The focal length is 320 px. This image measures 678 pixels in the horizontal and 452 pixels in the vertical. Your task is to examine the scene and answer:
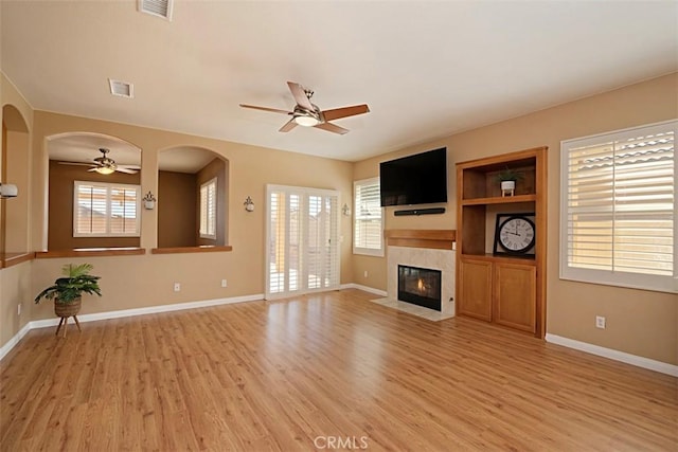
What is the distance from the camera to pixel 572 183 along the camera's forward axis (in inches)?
145

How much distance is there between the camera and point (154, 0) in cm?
214

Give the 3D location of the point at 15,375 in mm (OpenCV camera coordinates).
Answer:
(-2867, 1323, 2875)

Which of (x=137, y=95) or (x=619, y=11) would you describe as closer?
(x=619, y=11)

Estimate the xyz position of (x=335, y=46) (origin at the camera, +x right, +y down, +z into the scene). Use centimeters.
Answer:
(-3, -145, 262)

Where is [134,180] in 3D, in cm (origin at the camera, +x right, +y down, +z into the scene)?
(-528, -117, 835)

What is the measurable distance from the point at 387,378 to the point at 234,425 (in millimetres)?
1335

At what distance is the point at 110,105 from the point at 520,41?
176 inches

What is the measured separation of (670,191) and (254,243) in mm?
5462

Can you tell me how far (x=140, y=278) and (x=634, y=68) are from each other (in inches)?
251

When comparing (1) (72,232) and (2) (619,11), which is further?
(1) (72,232)

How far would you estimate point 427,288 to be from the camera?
540 cm

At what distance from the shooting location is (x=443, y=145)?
5227mm

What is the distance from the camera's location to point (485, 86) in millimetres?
3359

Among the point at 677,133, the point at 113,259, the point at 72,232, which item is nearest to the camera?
the point at 677,133

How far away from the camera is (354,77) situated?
3176 mm

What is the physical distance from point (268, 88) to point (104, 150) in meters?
4.87

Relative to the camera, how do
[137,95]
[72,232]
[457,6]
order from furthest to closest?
[72,232] → [137,95] → [457,6]

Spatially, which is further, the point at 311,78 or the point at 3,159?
the point at 3,159

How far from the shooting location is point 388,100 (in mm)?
3732

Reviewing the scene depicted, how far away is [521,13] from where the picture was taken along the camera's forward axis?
223cm

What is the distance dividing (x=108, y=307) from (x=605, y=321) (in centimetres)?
621

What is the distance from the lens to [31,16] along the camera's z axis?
232 centimetres
